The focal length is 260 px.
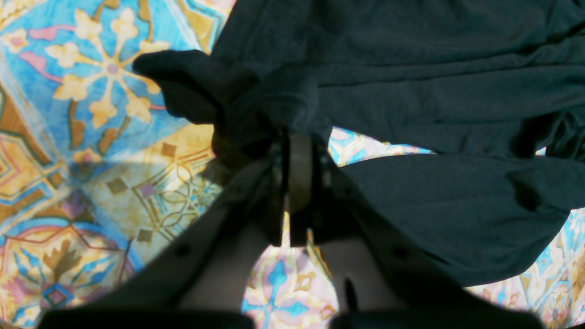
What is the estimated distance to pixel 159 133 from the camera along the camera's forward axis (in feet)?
0.504

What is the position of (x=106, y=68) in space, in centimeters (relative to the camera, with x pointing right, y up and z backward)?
(-10.0, 5.2, -14.4)

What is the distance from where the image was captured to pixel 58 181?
0.140 metres

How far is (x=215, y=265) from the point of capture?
0.213 ft

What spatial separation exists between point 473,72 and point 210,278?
235 mm

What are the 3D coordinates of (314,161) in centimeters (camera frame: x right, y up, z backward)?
(0.8, 0.1, -9.8)

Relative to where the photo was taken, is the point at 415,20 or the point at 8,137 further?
the point at 415,20

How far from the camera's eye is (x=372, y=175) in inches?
7.34

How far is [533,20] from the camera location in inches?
8.30

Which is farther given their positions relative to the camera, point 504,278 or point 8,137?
point 504,278

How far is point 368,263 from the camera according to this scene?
65 millimetres

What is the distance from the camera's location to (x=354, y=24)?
0.578 feet

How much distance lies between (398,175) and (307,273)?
9.8 cm

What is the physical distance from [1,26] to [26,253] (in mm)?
115

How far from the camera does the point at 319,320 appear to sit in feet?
0.640

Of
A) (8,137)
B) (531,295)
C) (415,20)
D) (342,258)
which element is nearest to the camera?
(342,258)

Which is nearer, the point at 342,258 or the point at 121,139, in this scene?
the point at 342,258

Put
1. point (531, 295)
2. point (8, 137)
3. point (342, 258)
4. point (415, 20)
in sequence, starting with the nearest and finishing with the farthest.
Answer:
point (342, 258), point (8, 137), point (415, 20), point (531, 295)

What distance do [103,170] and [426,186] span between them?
0.215 m

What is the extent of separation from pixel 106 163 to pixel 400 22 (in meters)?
0.214

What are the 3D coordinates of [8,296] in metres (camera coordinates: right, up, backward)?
(-0.149, -0.069, -0.137)

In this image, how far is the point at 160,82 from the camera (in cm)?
15.1

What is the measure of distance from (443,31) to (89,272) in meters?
0.280
